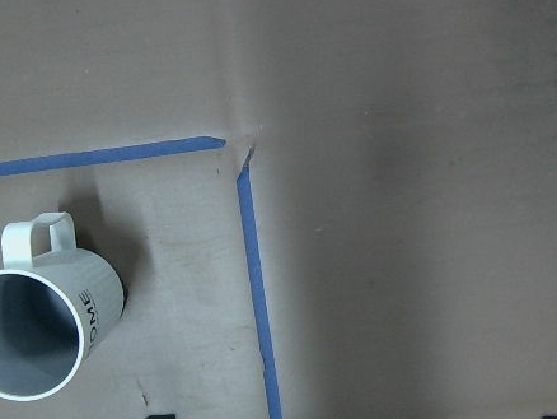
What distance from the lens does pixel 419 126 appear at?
0.43 metres

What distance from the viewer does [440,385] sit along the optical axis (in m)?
0.46

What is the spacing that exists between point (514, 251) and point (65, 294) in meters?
0.32

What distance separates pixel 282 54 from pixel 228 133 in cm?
6.9

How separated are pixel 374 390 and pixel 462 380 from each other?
70 mm

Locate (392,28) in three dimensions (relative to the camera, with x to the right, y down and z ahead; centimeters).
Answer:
(8.1, -12.8, 42.2)

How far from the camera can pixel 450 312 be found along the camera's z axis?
0.45 metres

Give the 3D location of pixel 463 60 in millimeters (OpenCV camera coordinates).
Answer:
(133, -107, 423)

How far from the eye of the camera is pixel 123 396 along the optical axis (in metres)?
0.47

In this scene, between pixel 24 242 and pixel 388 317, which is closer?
pixel 24 242

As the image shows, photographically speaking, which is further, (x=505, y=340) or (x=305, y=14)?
(x=505, y=340)

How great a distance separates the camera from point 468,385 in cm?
45.7

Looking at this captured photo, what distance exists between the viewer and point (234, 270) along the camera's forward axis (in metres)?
0.45

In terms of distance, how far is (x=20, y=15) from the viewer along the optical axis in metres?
0.43

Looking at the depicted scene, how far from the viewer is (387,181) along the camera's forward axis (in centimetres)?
43.8

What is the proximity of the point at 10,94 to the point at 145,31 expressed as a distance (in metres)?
0.11

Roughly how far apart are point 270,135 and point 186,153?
0.209 feet

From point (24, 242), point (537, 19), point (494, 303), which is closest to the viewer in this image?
point (24, 242)

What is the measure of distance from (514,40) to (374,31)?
0.10m

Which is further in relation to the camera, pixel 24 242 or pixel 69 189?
pixel 69 189

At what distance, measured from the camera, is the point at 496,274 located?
1.455 ft

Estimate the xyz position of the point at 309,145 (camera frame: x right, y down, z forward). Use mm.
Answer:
(23, -47, 436)

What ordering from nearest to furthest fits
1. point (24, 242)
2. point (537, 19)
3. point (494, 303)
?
point (24, 242)
point (537, 19)
point (494, 303)
